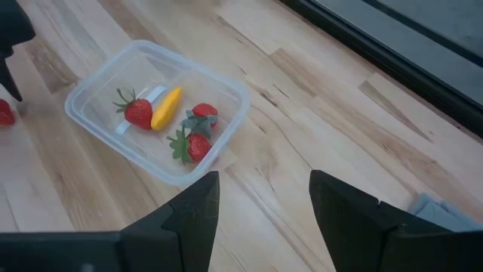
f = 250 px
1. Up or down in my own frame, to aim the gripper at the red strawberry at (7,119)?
Down.
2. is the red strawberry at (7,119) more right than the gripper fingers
No.
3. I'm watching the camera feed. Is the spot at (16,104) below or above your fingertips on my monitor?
Above.
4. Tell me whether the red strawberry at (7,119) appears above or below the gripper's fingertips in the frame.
Above.
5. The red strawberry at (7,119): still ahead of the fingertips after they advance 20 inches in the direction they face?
No.
